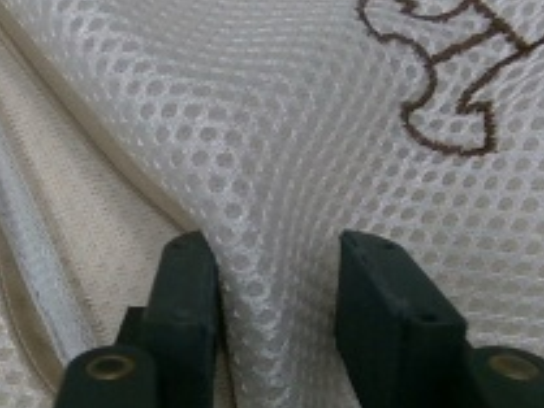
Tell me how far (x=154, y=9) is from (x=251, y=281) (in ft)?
0.246

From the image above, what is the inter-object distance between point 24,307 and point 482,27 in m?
0.133

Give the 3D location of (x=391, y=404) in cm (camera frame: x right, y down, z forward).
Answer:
(1.6, 2.7, 7.7)

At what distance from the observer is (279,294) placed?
3.95 inches

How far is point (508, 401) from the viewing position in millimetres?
65

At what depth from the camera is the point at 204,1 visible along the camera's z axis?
0.515ft

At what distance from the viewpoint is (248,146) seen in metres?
0.111

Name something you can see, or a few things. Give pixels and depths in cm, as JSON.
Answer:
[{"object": "brown outline drawing", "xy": [459, 76], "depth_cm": 14.9}]

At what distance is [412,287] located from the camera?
0.279 ft

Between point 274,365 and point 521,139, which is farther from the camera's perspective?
point 521,139

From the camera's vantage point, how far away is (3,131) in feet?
0.433

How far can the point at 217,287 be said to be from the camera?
93 mm

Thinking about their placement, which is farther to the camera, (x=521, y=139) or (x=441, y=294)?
(x=521, y=139)

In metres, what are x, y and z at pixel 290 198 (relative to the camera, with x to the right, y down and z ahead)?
(0.004, -0.001, 0.119)

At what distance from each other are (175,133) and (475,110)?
7.7 centimetres

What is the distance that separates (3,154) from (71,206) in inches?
0.79

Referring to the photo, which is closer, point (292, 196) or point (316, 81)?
point (292, 196)

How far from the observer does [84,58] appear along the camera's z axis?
0.116 m
